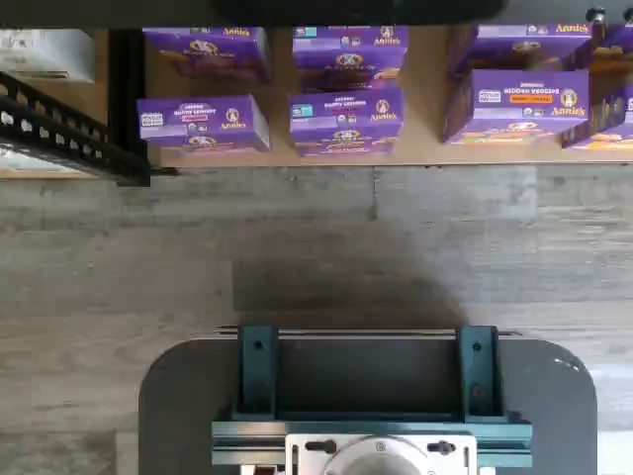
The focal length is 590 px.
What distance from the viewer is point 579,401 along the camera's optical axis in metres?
0.677

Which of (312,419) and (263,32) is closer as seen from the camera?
(312,419)

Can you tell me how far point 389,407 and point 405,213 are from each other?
418 mm

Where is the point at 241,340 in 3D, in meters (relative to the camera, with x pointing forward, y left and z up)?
(0.658, 0.092, -0.102)

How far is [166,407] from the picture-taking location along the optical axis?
0.691 m

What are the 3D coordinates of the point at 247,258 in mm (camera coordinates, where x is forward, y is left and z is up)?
(1033, 134, -18)

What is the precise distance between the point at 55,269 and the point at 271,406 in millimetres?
599

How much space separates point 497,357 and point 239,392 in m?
0.280

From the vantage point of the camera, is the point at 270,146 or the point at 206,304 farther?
the point at 206,304

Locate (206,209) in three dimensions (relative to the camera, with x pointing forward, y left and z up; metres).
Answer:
(1.035, 0.206, 0.068)

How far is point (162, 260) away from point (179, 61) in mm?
343

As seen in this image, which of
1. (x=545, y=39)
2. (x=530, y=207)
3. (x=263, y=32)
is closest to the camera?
(x=545, y=39)

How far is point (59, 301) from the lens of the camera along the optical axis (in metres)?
1.046

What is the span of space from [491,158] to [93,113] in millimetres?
630

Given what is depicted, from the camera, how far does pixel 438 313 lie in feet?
3.350

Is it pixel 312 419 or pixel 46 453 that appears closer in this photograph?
pixel 312 419

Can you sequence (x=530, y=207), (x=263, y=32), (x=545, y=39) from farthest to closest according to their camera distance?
(x=530, y=207)
(x=263, y=32)
(x=545, y=39)

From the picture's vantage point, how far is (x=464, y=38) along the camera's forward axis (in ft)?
2.637

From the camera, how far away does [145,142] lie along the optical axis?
957 mm

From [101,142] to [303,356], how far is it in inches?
15.76

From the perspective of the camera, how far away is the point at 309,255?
40.51 inches

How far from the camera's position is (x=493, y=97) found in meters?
0.731

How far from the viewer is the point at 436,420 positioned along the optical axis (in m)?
0.623
